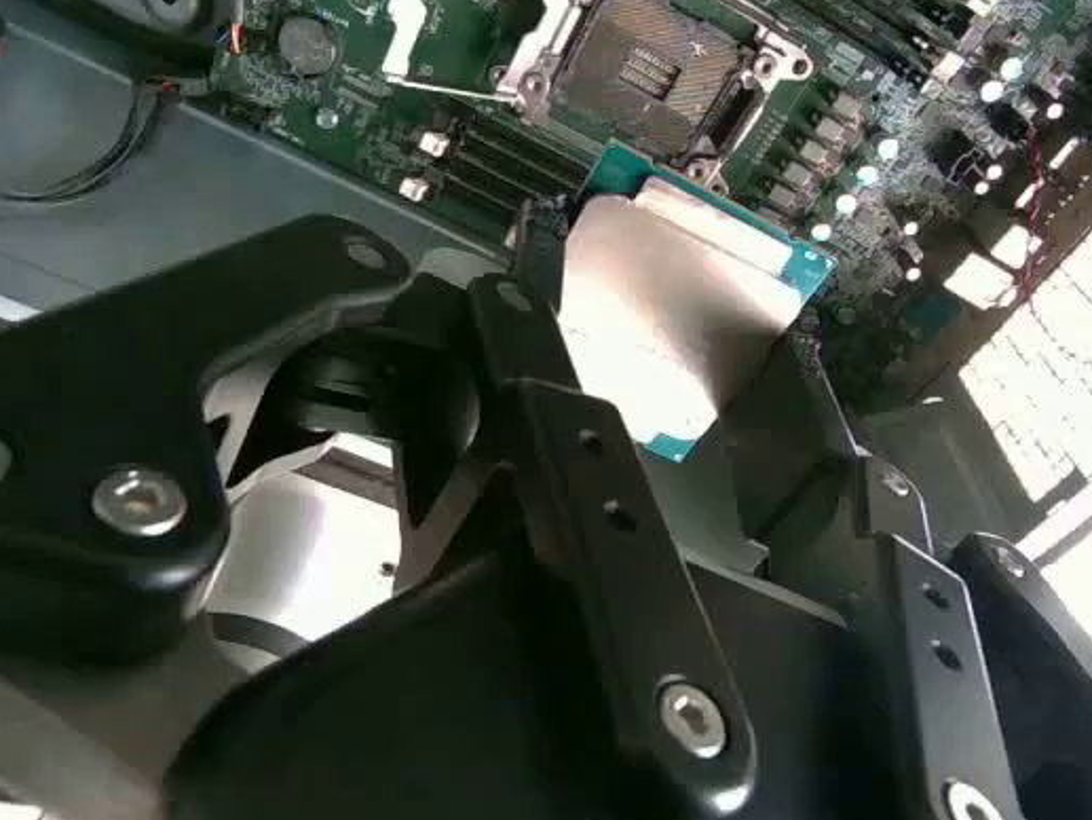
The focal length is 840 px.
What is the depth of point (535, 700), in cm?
6.6
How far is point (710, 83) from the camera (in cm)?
30.7
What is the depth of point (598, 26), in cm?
29.5
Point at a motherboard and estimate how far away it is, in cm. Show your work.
Position in the image: (835, 39)
Endpoints: (216, 87), (1076, 87)
Apparent size = 1076 - 216 = 860 px
True size ≈ 32.2 cm
Distance = focal length * true size / apparent size = 840 * 32.2 / 860 = 31.5 cm
